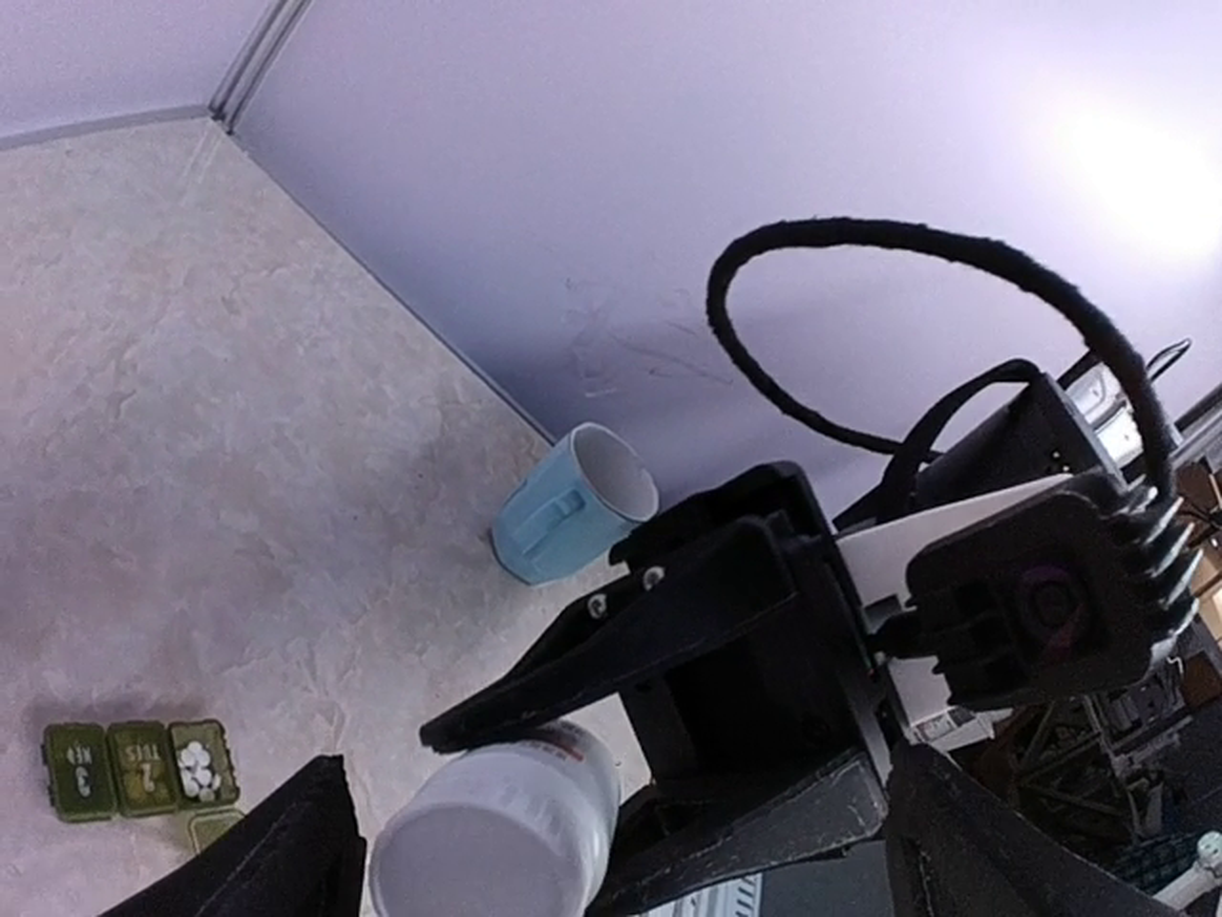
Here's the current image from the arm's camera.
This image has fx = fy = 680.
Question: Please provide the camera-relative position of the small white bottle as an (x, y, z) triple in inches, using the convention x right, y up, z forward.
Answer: [-0.6, -1.9, 3.0]

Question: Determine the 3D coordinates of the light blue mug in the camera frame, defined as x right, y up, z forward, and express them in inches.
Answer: [-1.0, -1.1, 17.2]

